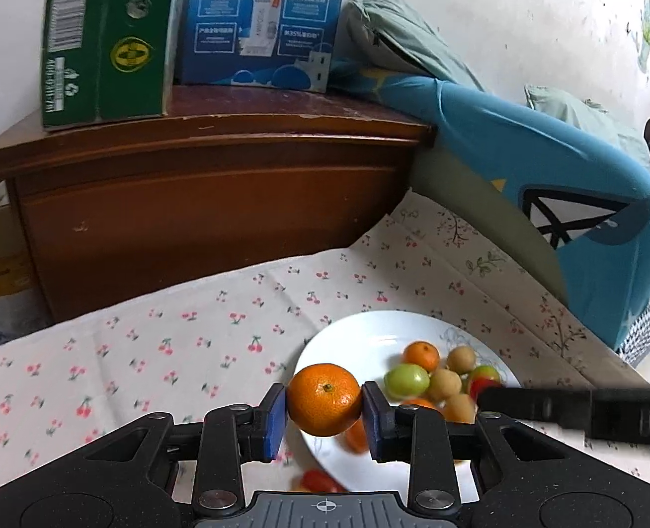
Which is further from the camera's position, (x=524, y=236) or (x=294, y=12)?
(x=294, y=12)

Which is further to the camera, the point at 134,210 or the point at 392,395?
the point at 134,210

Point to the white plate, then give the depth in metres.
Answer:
(356,340), 0.318 metres

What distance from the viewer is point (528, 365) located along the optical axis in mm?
323

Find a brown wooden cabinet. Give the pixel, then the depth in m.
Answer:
(206, 186), 0.347 m

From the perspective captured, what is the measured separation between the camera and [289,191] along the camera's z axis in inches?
15.59

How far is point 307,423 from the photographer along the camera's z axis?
0.433ft

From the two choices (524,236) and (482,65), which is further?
(482,65)

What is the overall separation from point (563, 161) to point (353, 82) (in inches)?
14.92

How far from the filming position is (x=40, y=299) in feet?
1.040

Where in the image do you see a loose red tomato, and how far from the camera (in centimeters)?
[319,480], 19.8 centimeters

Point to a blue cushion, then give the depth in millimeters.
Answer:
[549, 167], 298 millimeters

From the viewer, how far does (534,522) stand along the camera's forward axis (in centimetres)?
4.3

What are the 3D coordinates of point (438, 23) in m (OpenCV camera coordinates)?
(0.275, -0.607, 0.751)

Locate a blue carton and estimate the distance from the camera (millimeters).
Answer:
[261,23], 469 millimeters

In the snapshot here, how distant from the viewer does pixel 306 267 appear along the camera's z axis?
409 mm

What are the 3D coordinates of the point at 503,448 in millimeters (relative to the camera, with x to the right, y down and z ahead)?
(41, 41, 70)

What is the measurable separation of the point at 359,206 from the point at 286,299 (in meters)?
0.159

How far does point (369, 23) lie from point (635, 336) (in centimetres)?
60.2

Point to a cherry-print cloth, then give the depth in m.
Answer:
(151, 346), 0.281 m

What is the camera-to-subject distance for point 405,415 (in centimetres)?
10.4

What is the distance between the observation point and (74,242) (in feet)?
1.000

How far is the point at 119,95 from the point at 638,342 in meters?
0.787
